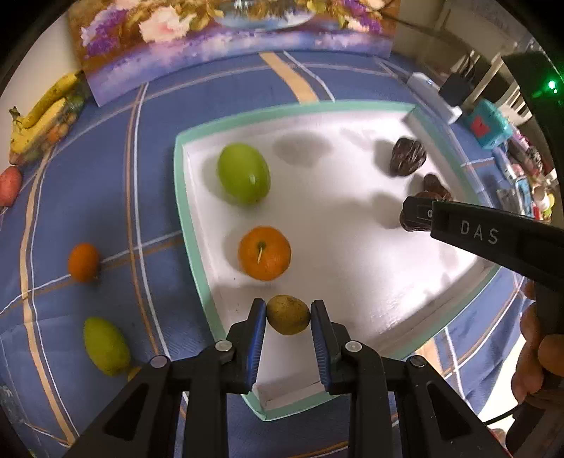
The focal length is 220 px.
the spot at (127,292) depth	14.4 cm.
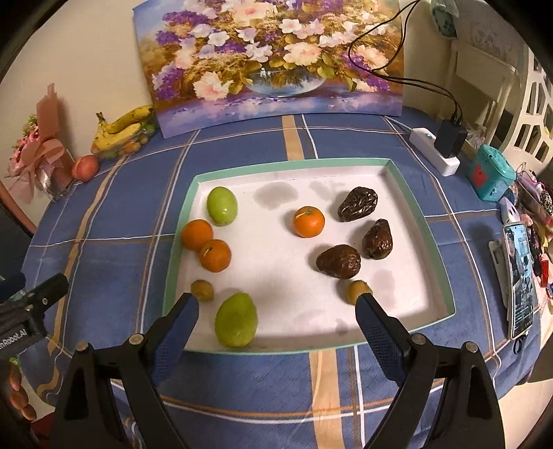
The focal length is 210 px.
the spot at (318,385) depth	15.8 cm.
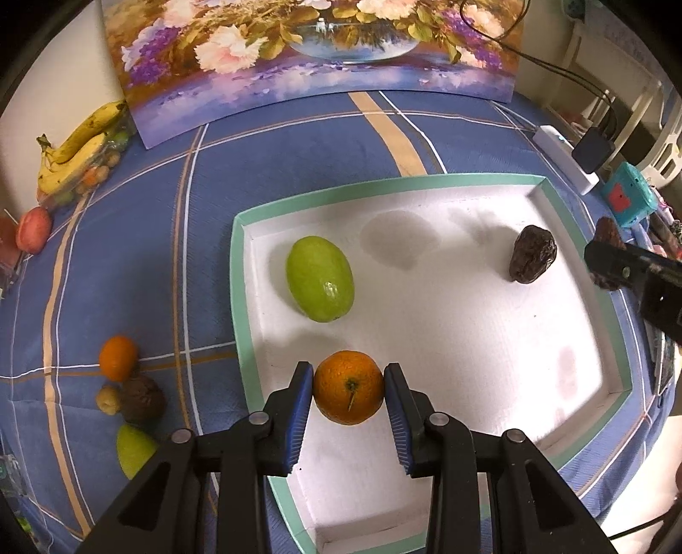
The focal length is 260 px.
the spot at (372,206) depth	18.9 cm.
